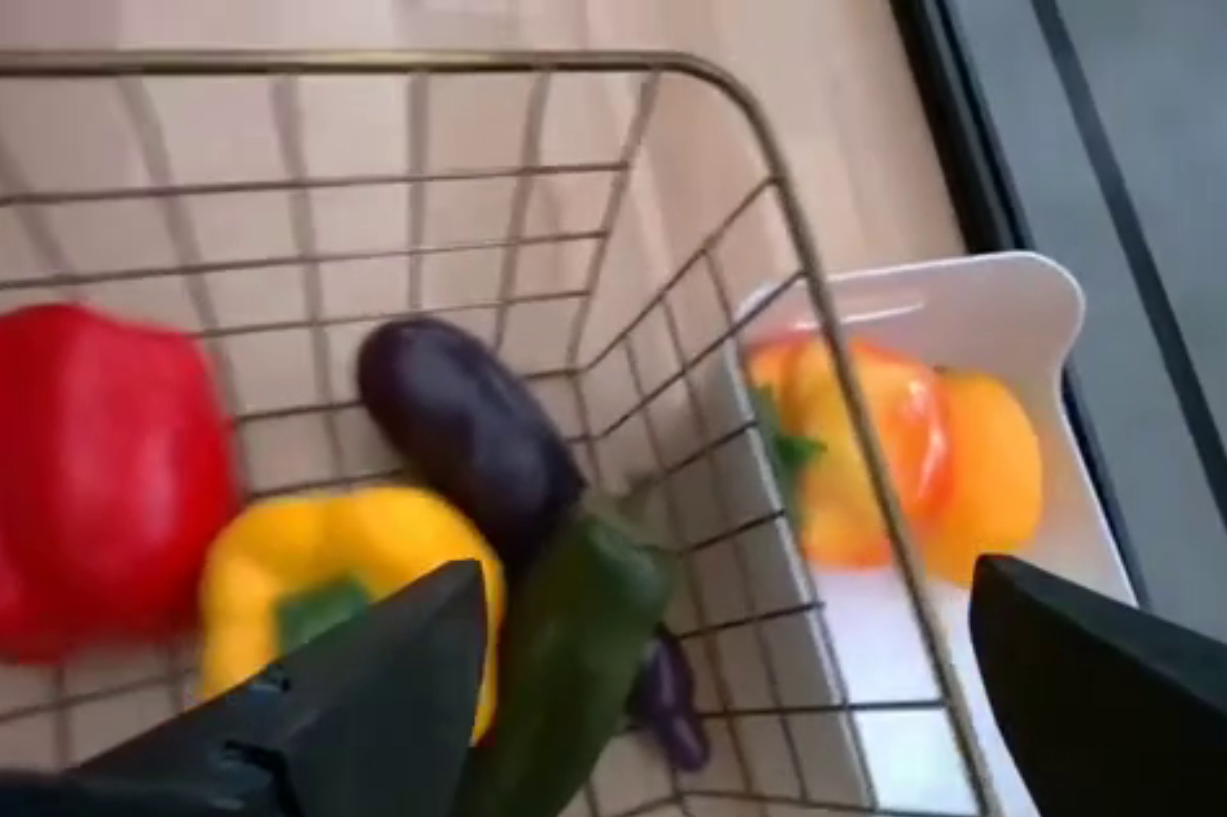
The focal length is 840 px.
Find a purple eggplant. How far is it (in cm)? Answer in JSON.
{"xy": [660, 696], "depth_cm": 25.5}
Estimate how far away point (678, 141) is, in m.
0.35
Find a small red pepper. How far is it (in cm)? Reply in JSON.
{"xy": [55, 501], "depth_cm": 18.5}
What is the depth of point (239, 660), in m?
0.19
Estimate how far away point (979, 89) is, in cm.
38.9
